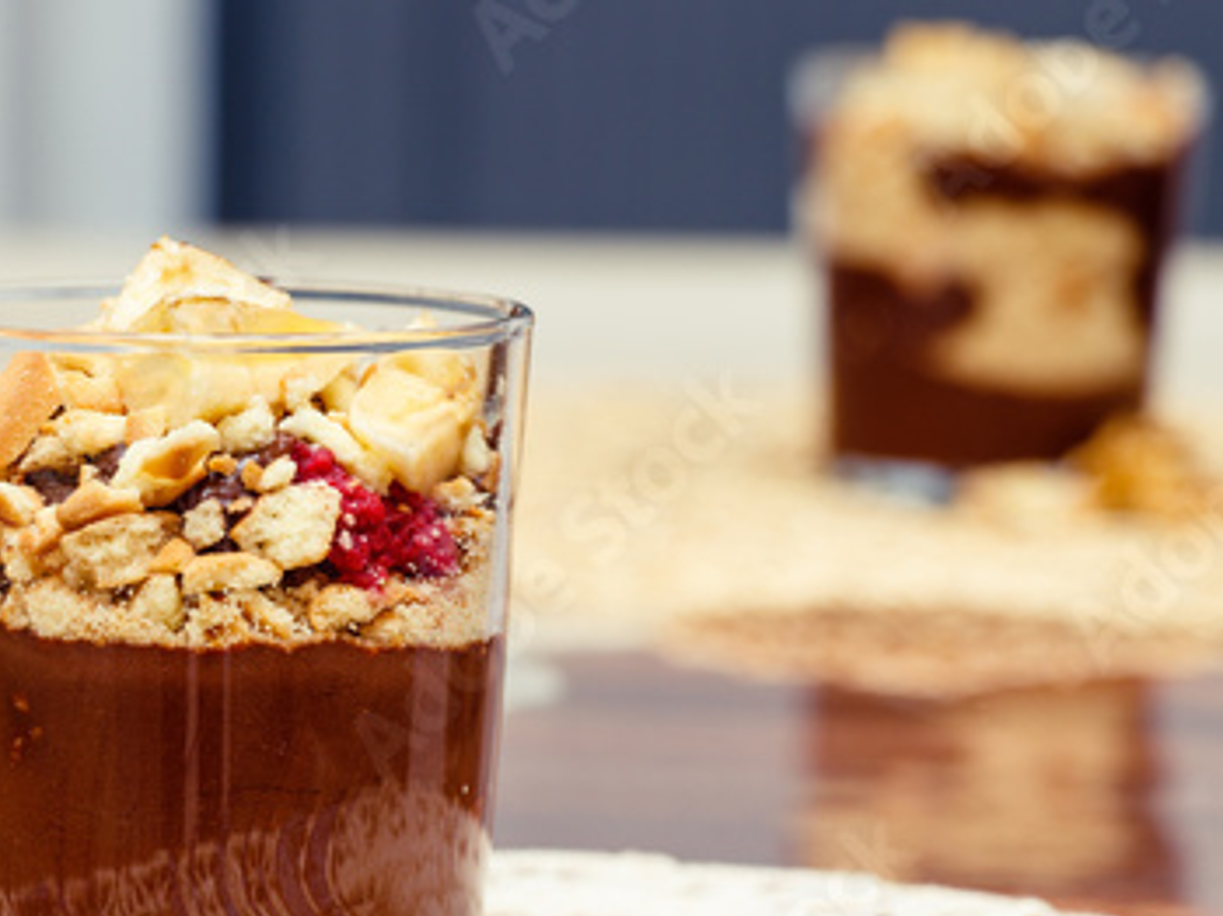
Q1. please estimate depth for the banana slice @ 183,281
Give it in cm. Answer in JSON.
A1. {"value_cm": 53.1}

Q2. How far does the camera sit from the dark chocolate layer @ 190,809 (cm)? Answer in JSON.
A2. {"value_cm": 52.0}

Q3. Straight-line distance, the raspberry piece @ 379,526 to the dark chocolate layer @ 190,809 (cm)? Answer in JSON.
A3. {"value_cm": 4.0}

